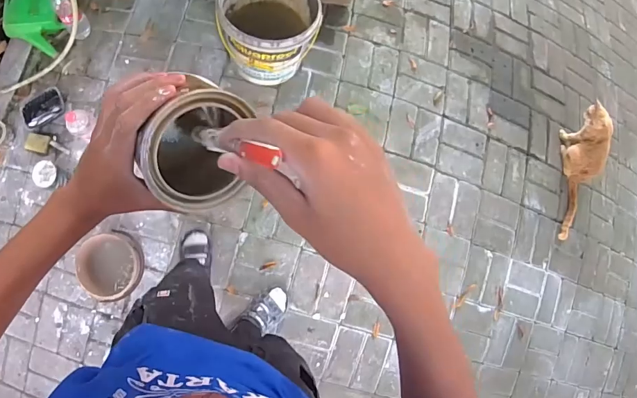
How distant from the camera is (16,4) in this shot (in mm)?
1263

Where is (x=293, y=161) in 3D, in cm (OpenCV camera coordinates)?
(-1.4, -2.1, 24.0)

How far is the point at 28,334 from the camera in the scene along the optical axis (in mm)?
1336

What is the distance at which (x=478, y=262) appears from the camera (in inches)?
65.65

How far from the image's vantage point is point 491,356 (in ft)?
5.442

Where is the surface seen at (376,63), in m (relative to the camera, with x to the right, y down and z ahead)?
(0.258, -0.542, 1.667)

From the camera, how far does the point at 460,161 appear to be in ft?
5.483

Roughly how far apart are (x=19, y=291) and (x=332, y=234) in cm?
28.3

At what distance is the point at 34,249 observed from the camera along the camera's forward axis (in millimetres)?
315

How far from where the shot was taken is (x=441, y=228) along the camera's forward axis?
1.627 m

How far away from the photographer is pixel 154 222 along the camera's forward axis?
1.460 m

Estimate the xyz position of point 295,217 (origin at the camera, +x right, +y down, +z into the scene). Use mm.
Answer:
(-14, 11, 258)

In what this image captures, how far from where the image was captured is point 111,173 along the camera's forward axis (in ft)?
1.017
